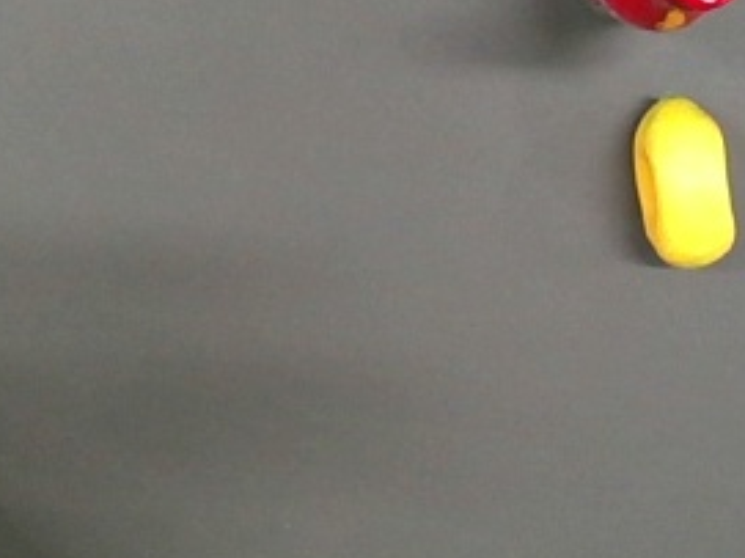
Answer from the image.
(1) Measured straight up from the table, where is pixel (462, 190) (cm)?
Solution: 0.0 centimetres
